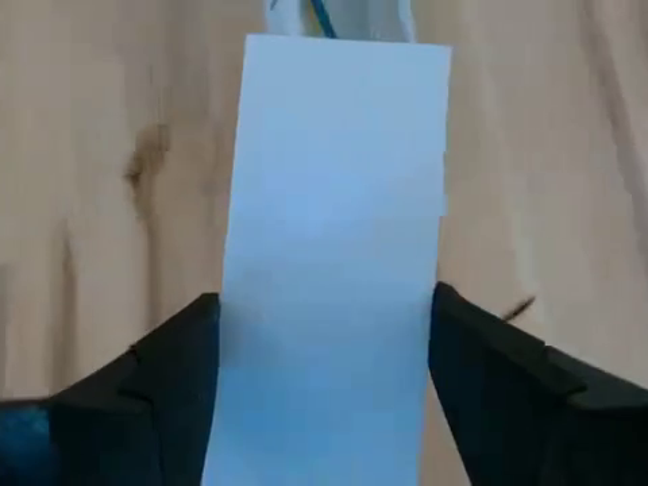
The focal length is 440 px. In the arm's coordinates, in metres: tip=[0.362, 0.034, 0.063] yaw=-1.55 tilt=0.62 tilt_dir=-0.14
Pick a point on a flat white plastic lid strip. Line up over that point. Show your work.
Flat white plastic lid strip: pixel (334, 230)
Where the gripper would land: (326, 318)
Gap right in the image ~ -0.003 m
Gap up in the image ~ 0.016 m
Image right, in the arm's axes = (cos(yaw), sin(yaw)) = (cos(-1.55), sin(-1.55)) = (0.021, -1.000)
Image up, in the arm's axes = (-sin(yaw), cos(yaw)) = (1.000, 0.021)
Move = gap right * image right + gap up * image up = -0.003 * (0.021, -1.000) + 0.016 * (1.000, 0.021) = (0.016, 0.003) m
Goal = tip + move = (0.362, 0.034) + (0.016, 0.003) = (0.378, 0.037) m
Distance to move = sqrt(0.016**2 + 0.003**2) = 0.016 m
Lined up before the move (within 0.02 m)? 0.016 < 0.02, so yes
